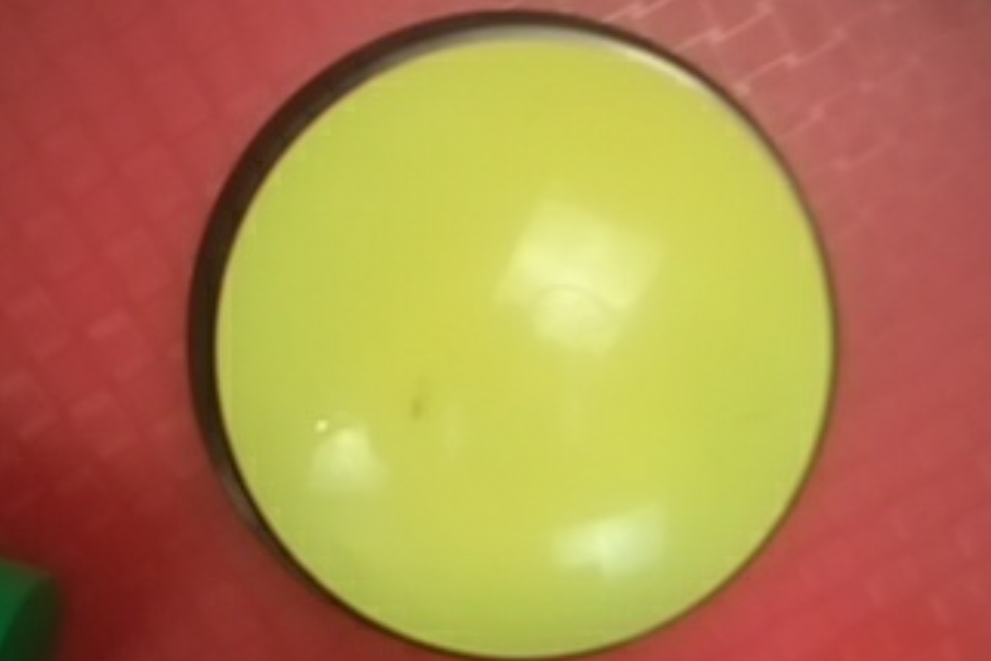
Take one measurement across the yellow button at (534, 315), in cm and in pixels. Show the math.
Real span ≈ 7.3 cm
Edge pixels: (289, 561), (739, 111)
Apparent span = √((739 - 289)² + (561 - 111)²) = 636 px
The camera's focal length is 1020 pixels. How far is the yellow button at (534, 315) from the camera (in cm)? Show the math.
Distance from the camera = focal length · real span / apparent span = 1020 · 7.3 / 636 = 11.7 cm
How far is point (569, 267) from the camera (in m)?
0.111
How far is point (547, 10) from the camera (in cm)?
14.0
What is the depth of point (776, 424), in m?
0.120
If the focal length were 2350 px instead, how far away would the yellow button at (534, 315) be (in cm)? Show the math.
Distance from the camera = focal length · real span / apparent span = 2350 · 7.3 / 636 = 27.0 cm
